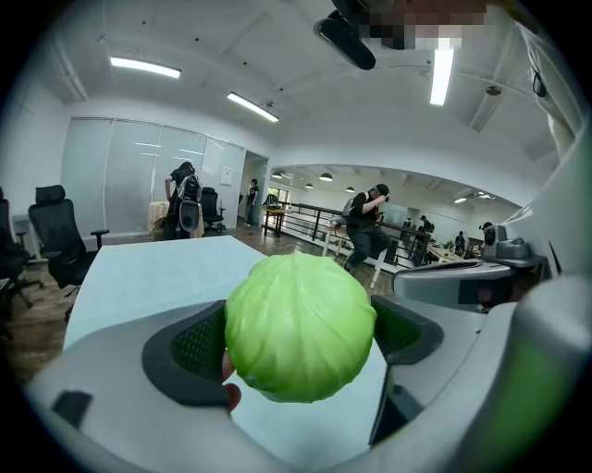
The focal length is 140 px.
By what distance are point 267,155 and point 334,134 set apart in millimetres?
2045

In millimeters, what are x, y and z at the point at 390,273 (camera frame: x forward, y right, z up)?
(2483, 1917, -815)

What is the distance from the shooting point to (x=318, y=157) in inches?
127.41

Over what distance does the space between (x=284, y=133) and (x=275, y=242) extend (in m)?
3.35

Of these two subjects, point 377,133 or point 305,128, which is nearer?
point 377,133

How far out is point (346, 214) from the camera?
207.9 centimetres

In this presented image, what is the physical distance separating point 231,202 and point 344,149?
3.12 meters

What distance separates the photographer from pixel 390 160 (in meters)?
2.31

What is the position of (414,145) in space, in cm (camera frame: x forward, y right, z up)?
(197.4, 231.9, 175.1)

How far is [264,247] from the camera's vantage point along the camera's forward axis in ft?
9.27

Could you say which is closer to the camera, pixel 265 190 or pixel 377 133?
pixel 377 133

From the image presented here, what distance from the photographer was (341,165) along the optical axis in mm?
2956

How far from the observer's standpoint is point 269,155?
3.93 m

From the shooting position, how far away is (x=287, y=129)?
366.4 centimetres

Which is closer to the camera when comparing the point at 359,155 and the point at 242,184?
the point at 359,155

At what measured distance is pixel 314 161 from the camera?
130.44 inches

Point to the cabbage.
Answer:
[300, 325]

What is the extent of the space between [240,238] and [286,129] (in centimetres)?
351.3
